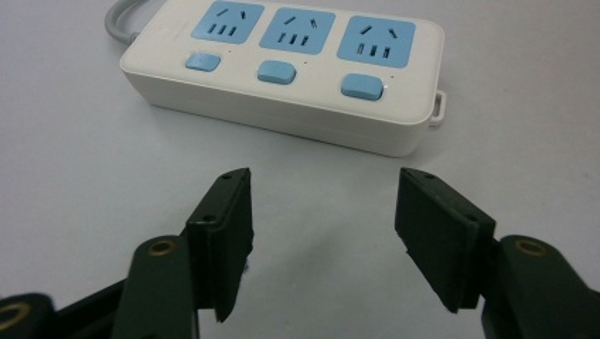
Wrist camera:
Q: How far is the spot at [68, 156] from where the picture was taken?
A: ~17.7 cm
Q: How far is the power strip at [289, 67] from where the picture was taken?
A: ~15.0 cm
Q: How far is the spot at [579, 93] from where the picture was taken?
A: ~16.6 cm
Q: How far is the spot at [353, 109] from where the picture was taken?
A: ~13.7 cm
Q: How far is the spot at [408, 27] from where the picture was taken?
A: ~15.8 cm
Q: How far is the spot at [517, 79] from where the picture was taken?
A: ~17.3 cm
